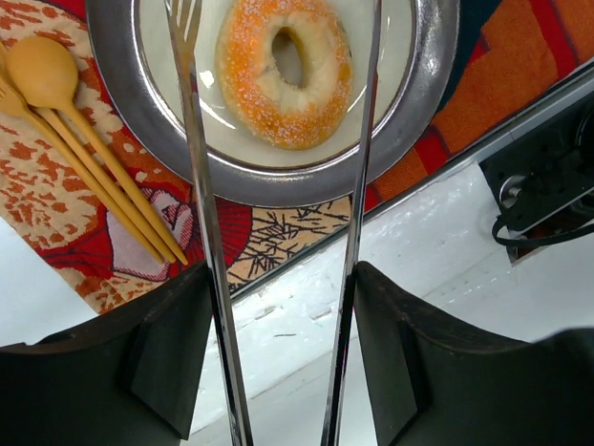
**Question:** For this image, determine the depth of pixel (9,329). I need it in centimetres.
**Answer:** 29

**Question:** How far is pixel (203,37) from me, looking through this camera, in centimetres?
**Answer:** 24

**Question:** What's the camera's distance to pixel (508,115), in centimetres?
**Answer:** 28

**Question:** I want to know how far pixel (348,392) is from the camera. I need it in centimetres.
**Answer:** 35

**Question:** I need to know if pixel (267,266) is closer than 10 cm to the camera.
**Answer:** no

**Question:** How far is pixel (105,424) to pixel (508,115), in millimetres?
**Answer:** 310

